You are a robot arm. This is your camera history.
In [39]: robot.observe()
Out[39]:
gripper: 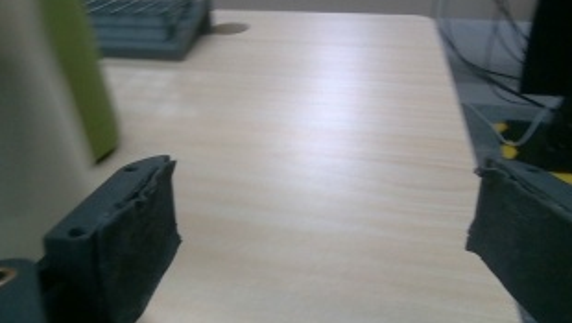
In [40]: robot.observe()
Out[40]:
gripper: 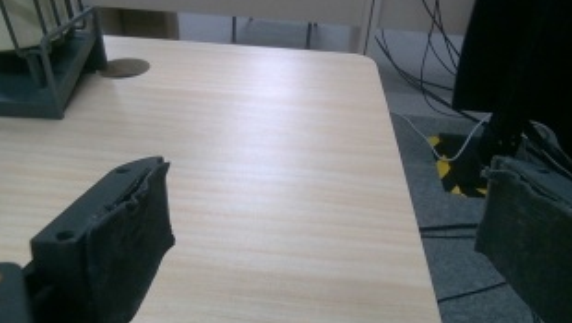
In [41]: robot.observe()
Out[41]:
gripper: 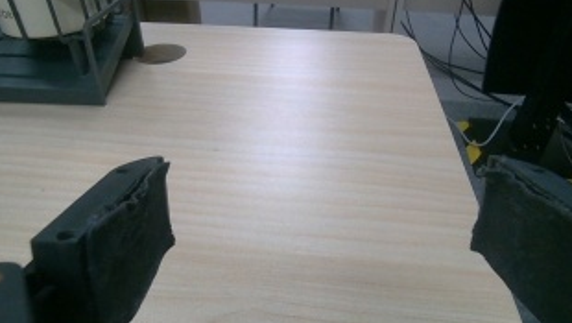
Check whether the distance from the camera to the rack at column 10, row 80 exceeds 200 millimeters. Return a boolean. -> true
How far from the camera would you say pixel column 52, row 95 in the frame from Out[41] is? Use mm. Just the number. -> 304
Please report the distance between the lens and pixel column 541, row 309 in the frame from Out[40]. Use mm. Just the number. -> 79
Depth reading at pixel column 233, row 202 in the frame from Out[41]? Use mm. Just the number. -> 226
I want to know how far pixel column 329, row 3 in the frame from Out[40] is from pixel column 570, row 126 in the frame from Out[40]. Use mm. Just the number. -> 928
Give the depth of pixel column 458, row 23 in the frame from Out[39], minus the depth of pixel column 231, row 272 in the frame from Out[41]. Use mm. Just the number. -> 1394
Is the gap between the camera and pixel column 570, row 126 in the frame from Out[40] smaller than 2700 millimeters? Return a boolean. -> true
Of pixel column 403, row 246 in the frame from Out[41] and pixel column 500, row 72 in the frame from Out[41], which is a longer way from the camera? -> pixel column 500, row 72 in the frame from Out[41]
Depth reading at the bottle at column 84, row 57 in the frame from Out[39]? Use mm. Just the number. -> 251
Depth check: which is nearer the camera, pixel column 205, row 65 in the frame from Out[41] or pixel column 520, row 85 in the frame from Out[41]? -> pixel column 205, row 65 in the frame from Out[41]
